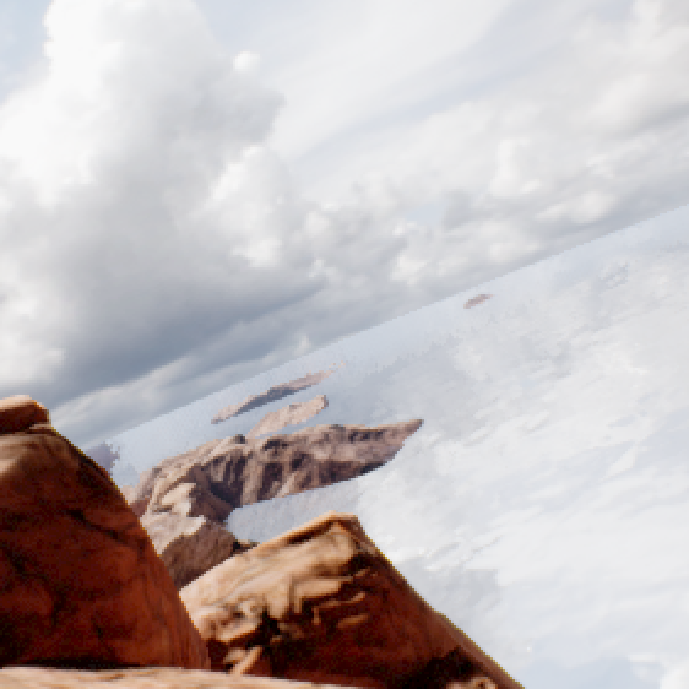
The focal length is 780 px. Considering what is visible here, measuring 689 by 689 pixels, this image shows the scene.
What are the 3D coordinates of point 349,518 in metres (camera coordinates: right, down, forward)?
(-0.08, 7.67, 35.36)

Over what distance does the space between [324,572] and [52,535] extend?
18.9 meters

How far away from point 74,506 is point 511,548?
69291mm

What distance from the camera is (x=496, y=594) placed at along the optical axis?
68225 millimetres

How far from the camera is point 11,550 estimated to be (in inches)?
407

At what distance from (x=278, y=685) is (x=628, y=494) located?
248ft

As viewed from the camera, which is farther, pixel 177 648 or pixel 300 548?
pixel 300 548

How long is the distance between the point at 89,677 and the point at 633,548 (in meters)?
65.4

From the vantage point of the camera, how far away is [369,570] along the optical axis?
29.2 meters

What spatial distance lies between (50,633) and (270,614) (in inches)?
680

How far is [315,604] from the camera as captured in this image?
27154 mm

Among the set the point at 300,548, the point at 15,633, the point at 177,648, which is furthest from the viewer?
the point at 300,548

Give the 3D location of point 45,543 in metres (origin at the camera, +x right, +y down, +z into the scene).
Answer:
(-4.32, 2.85, 10.90)

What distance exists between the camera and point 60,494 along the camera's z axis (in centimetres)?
1216

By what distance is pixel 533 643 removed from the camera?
192 ft

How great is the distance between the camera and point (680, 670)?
49783 millimetres

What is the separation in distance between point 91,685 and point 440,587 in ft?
227

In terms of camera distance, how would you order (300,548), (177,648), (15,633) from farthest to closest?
(300,548)
(177,648)
(15,633)

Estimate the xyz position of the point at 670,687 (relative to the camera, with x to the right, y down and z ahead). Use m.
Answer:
(17.98, 19.44, 48.55)

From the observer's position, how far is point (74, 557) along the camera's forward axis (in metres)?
11.0

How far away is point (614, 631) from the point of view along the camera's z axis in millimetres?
56410
